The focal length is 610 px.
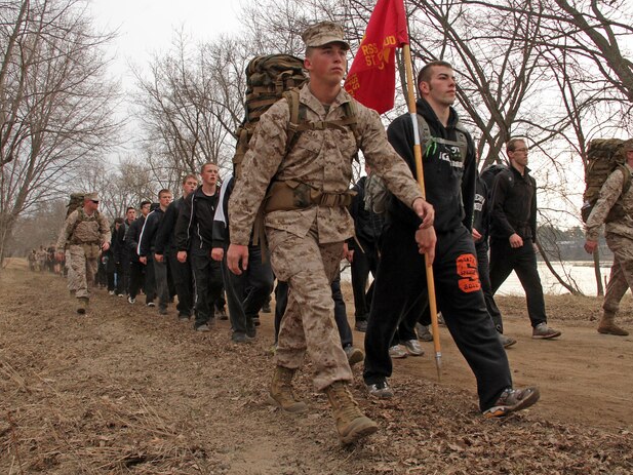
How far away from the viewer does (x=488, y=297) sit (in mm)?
6771

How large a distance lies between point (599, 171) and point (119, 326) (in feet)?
23.6

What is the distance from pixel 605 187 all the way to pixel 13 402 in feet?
22.0

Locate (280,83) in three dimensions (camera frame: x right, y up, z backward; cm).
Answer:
(-32, 136, -541)

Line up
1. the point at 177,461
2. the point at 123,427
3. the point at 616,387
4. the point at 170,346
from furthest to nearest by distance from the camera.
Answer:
the point at 170,346 > the point at 616,387 > the point at 123,427 > the point at 177,461

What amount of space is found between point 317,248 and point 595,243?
16.4ft

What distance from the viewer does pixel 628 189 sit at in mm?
7424

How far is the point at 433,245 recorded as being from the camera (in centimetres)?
375

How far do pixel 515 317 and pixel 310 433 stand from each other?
7.42 meters

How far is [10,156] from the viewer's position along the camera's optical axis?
19.2m

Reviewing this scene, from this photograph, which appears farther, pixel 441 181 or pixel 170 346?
pixel 170 346

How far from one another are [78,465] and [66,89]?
19.2 metres

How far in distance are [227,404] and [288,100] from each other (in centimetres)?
223

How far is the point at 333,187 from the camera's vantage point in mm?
3767

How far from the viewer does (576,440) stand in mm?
3261

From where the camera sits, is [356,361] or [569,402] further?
[356,361]

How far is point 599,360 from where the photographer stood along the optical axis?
6030 millimetres

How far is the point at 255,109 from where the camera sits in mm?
5491

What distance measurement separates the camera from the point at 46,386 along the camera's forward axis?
5.08 metres

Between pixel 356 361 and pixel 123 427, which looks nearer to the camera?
pixel 123 427

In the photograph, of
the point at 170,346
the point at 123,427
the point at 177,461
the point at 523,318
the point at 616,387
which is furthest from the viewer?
the point at 523,318

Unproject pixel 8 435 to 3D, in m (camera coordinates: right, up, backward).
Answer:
(-1.92, -1.23, -3.83)

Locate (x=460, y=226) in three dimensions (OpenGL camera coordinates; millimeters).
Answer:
(971, 76, -4114)
